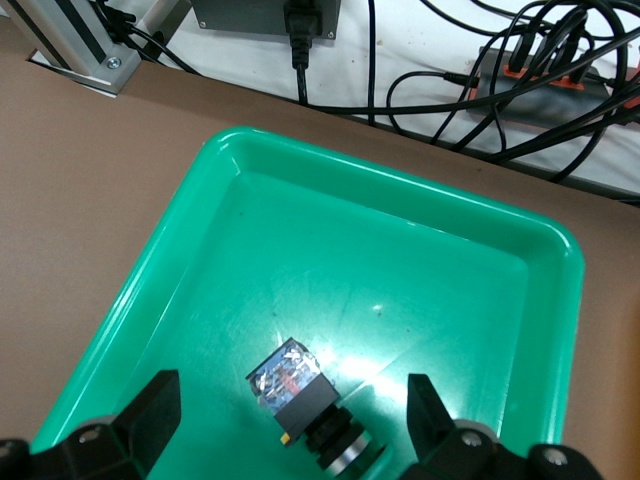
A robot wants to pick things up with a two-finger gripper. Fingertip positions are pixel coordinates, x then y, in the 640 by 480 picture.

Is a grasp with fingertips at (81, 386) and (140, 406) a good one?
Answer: No

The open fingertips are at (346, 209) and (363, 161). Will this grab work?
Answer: Yes

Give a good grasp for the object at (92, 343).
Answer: [[344, 214], [371, 158]]

